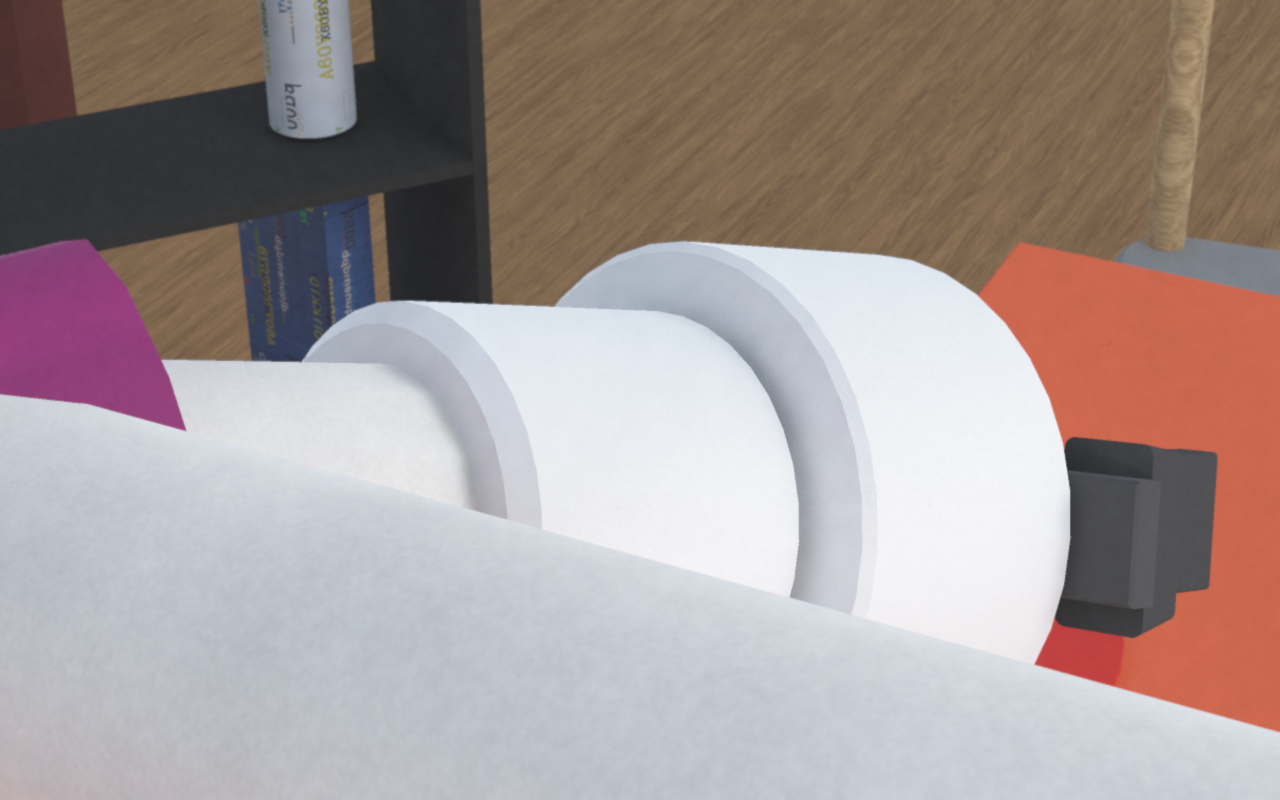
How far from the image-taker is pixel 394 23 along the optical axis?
60.38 inches

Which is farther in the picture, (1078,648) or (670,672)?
(1078,648)

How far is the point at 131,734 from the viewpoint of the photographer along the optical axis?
20.9 centimetres

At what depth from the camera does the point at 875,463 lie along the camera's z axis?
32.7cm

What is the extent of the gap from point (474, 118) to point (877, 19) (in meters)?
1.95

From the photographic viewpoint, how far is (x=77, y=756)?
0.703 feet

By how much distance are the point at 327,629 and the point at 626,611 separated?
0.03 metres

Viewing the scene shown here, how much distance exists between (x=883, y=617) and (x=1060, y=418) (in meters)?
0.46

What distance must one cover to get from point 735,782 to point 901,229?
103.27 inches

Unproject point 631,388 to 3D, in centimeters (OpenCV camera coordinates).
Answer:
(-0.1, -0.2, 31.8)

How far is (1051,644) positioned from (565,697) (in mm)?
498

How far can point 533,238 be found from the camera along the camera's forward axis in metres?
2.76

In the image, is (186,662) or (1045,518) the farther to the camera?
(1045,518)

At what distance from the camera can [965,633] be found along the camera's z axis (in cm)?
34.4

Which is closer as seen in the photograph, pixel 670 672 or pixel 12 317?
pixel 670 672

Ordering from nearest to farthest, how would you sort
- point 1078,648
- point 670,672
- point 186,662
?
point 670,672, point 186,662, point 1078,648

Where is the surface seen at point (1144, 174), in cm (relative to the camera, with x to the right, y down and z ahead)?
(59.9, -26.8, 289.2)

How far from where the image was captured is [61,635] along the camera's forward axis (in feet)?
0.71

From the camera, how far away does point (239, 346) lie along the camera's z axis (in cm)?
254.8

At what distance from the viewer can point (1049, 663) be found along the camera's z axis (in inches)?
25.99

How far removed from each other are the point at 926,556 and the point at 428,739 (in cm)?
15.5

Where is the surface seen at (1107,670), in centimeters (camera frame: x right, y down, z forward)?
(12.6, 7.3, 65.7)

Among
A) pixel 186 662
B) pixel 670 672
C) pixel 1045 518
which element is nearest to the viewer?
pixel 670 672
